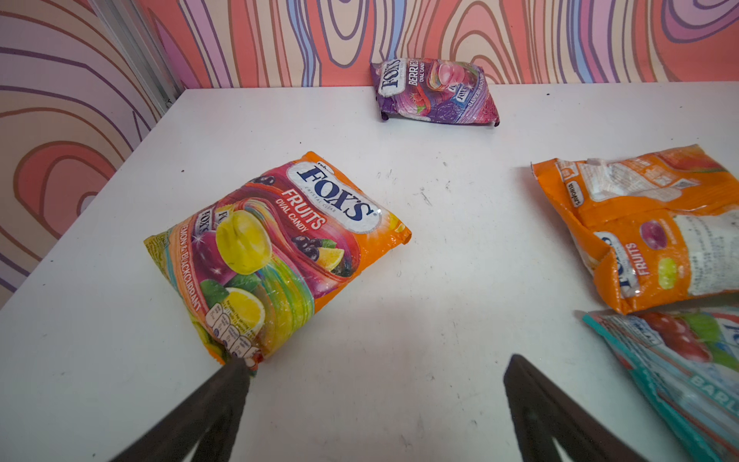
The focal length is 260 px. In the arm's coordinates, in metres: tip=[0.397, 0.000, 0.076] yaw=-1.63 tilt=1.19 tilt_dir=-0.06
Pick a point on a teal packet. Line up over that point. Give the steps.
Teal packet: pixel (676, 349)
Where the gripper would land: (369, 408)
Offset right in the picture ≈ 0.164 m
Offset up in the picture ≈ 0.020 m
Picture right, in the arm's axes = (cos(yaw), sin(yaw)) = (cos(-1.63), sin(-1.63)) = (-0.059, -0.998)
Picture up, in the arm's axes = (-sin(yaw), cos(yaw)) = (0.998, -0.059)
Move = offset right × picture right + offset up × picture up = 0.164 × (-0.059, -0.998) + 0.020 × (0.998, -0.059) = (0.010, -0.165) m
Target = tip + move = (0.397, 0.000) + (0.010, -0.165) = (0.407, -0.165) m
Distance to move = √(0.010² + (-0.165)²) = 0.165 m
Lined up before the move (within 0.02 m)? 0.165 ≥ 0.02, so no
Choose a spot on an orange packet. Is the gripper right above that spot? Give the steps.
Orange packet: pixel (647, 210)
Where the gripper would land: (369, 408)
Offset right in the picture ≈ 0.185 m
Offset up in the picture ≈ 0.095 m
Picture right, in the arm's axes = (cos(yaw), sin(yaw)) = (cos(-1.63), sin(-1.63)) = (-0.059, -0.998)
Picture up, in the arm's axes = (-sin(yaw), cos(yaw)) = (0.998, -0.059)
Move = offset right × picture right + offset up × picture up = 0.185 × (-0.059, -0.998) + 0.095 × (0.998, -0.059) = (0.084, -0.190) m
Target = tip + move = (0.397, 0.000) + (0.084, -0.190) = (0.481, -0.190) m
Distance to move = √(0.084² + (-0.190)²) = 0.208 m
Lined up (within 0.02 m)? 0.208 ≥ 0.02, so no
